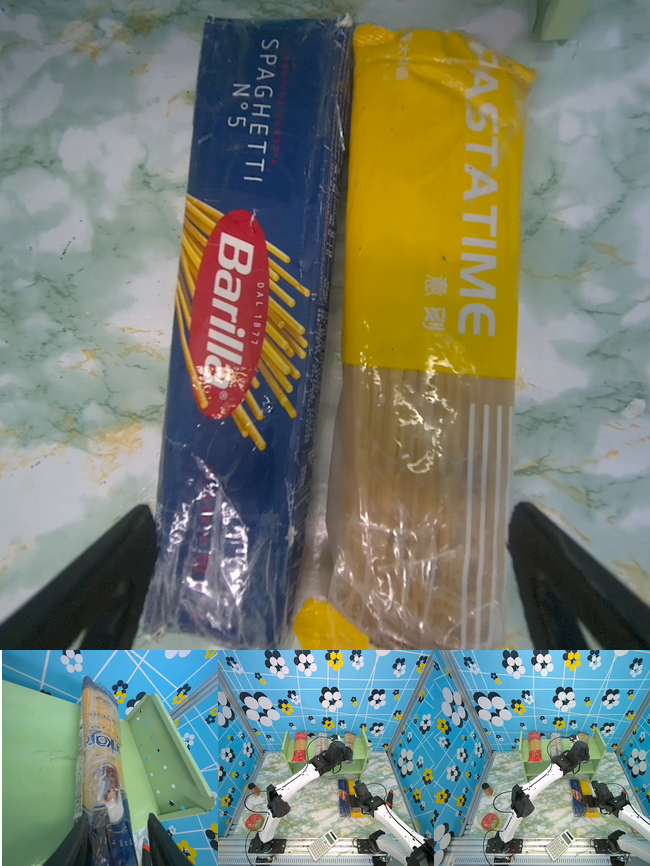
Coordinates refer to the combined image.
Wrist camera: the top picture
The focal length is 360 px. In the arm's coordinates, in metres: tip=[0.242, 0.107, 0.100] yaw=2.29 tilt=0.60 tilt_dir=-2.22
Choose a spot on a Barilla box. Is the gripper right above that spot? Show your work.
Barilla box: pixel (249, 281)
Spot straight below the gripper: (346, 459)
Offset right in the picture ≈ -0.039 m
Offset up in the picture ≈ 0.070 m
Picture right, in the arm's axes = (cos(yaw), sin(yaw)) = (cos(2.29), sin(2.29)) = (-0.659, 0.752)
Picture up, in the arm's axes = (-sin(yaw), cos(yaw)) = (-0.752, -0.659)
Move = offset right × picture right + offset up × picture up = -0.039 × (-0.659, 0.752) + 0.070 × (-0.752, -0.659) = (-0.027, -0.075) m
Goal = tip + move = (0.242, 0.107) + (-0.027, -0.075) = (0.215, 0.032) m
Distance to move = √((-0.027)² + (-0.075)²) = 0.080 m
Lined up (within 0.02 m)? 0.080 ≥ 0.02, so no
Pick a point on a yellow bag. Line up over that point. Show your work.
Yellow bag: pixel (429, 225)
Spot straight below the gripper: (346, 459)
Offset right in the picture ≈ 0.036 m
Offset up in the picture ≈ 0.093 m
Picture right, in the arm's axes = (cos(yaw), sin(yaw)) = (cos(2.29), sin(2.29)) = (-0.659, 0.752)
Picture up, in the arm's axes = (-sin(yaw), cos(yaw)) = (-0.752, -0.659)
Move = offset right × picture right + offset up × picture up = 0.036 × (-0.659, 0.752) + 0.093 × (-0.752, -0.659) = (-0.094, -0.034) m
Goal = tip + move = (0.242, 0.107) + (-0.094, -0.034) = (0.148, 0.073) m
Distance to move = √((-0.094)² + (-0.034)²) = 0.100 m
Lined up to begin with (within 0.02 m)? 0.100 ≥ 0.02, so no
